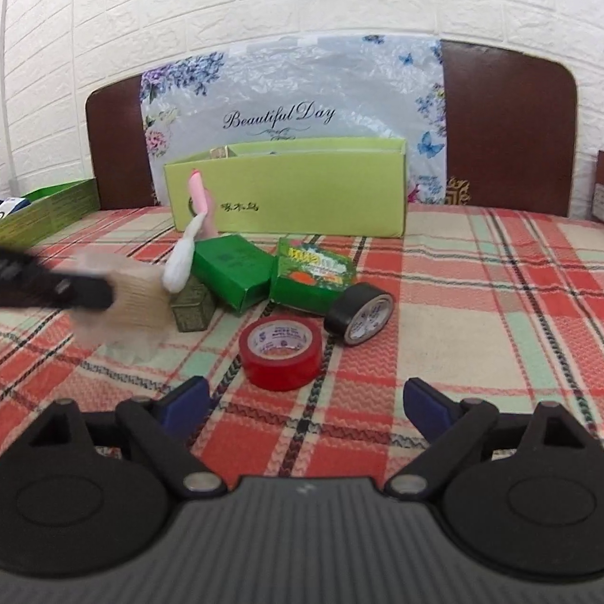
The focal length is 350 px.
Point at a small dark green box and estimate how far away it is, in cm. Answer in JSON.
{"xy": [193, 311], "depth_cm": 22.9}
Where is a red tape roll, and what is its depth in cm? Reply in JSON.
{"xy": [281, 351], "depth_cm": 19.0}
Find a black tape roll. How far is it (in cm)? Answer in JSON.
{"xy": [359, 313], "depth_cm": 20.3}
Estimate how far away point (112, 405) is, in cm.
17.2
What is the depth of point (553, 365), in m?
0.177
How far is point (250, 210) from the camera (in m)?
0.378
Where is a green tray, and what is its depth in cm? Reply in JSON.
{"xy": [30, 216], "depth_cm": 45.2}
